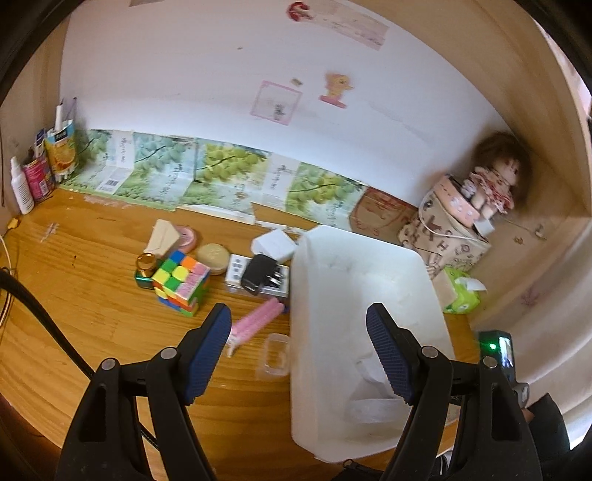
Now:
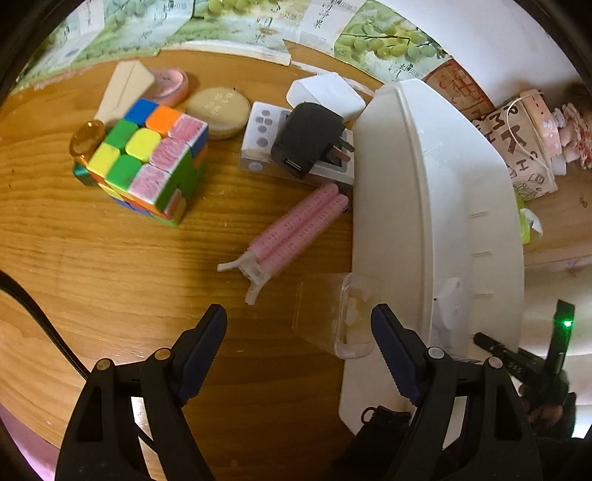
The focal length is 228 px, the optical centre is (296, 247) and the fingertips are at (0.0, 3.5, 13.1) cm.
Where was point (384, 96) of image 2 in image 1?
[302, 244]
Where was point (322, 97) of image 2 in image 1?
[271, 247]
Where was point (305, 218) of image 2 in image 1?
[258, 315]
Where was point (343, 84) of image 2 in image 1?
[284, 237]
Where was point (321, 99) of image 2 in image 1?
[269, 249]
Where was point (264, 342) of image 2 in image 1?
[237, 381]
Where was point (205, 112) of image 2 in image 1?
[206, 258]
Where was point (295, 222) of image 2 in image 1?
[253, 317]
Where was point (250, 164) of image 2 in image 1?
[230, 288]
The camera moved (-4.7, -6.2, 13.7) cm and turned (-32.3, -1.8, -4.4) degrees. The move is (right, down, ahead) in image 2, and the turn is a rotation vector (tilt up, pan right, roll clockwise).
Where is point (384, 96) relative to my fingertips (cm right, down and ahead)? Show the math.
Same point in image 1: (302, 244)
Lens distortion: too large to triangulate
Depth by eye ~ 14.4 cm
Right of the camera ~ 7.1 cm
Down from the camera ~ -12.1 cm
From the fingertips = (right, down, depth) - fingertips = (7.1, -12.1, 14.4) - (0.0, 3.5, 13.1) = (7.1, -15.6, 1.3) cm
Is that point where the fingertips would close? no
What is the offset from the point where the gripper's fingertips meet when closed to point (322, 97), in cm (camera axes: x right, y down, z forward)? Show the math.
Same point in image 1: (271, 247)
Lens distortion: too large to triangulate
Depth by eye ~ 16.7 cm
Right of the camera ~ 2.3 cm
Down from the camera ~ -13.1 cm
From the fingertips = (right, down, depth) - fingertips = (2.3, -13.1, 16.7) - (0.0, 3.5, 13.1) = (2.3, -16.6, 3.6) cm
Is that point where the fingertips would close? no
